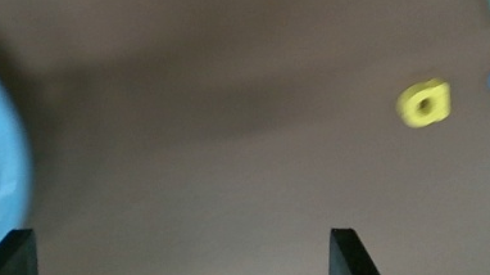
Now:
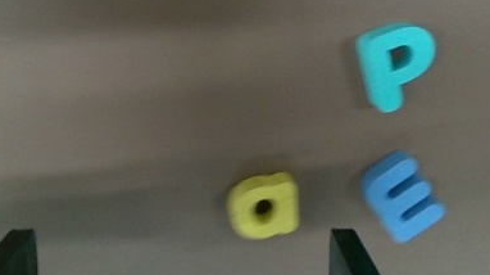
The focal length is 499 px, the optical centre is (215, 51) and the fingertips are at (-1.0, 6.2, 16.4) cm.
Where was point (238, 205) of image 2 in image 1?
[407, 105]
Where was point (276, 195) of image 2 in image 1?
[434, 95]
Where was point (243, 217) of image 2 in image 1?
[409, 113]
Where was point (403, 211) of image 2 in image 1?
out of view
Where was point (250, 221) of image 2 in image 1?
[415, 115]
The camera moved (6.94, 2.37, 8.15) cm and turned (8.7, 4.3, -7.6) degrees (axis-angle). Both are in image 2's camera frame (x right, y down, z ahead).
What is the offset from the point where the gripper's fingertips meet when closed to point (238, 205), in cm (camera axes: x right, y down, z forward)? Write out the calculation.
Same point in image 1: (407, 105)
Lens distortion: small
Without the rotation = (407, 105) rotated by (-8.7, -4.3, 7.6) degrees = (357, 204)
Parallax in x = 357 - 238 = 119 px
Pixels from centre = 357 - 215 = 142 px
Depth = (focal length × move right - pixels from centre × move ahead) / parallax = (499 × 6.94 - 142 × 8.15) / 119 = (3463.06 - 1157.3) / 119 = 2305.76 / 119 = 19.4 cm
Right of the camera = (x - centre x) × depth / focal length = (238 - 215) × 19.4 / 499 = 0.9 cm
Down from the camera = (y - centre y) × depth / focal length = (205 - 51) × 19.4 / 499 = 6.0 cm
Offset = (right, down, depth) - fingertips = (0.9, 6.0, 19.4) - (-1.0, 6.2, 16.4) = (1.9, -0.2, 3.0) cm
Would closing now pinch that exact spot? no
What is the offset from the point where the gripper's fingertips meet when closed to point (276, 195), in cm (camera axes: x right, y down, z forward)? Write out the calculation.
Same point in image 1: (434, 95)
Lens distortion: small
Without the rotation = (434, 95) rotated by (-8.7, -4.3, 7.6) degrees = (384, 197)
Parallax in x = 384 - 276 = 108 px
Pixels from centre = 384 - 215 = 169 px
Depth = (focal length × move right - pixels from centre × move ahead) / parallax = (499 × 6.94 - 169 × 8.15) / 108 = (3463.06 - 1377.35) / 108 = 2085.71 / 108 = 19.3 cm
Right of the camera = (x - centre x) × depth / focal length = (276 - 215) × 19.3 / 499 = 2.4 cm
Down from the camera = (y - centre y) × depth / focal length = (195 - 51) × 19.3 / 499 = 5.6 cm
Offset = (right, down, depth) - fingertips = (2.4, 5.6, 19.3) - (-1.0, 6.2, 16.4) = (3.4, -0.6, 2.9) cm
Would closing now pinch that exact spot? no
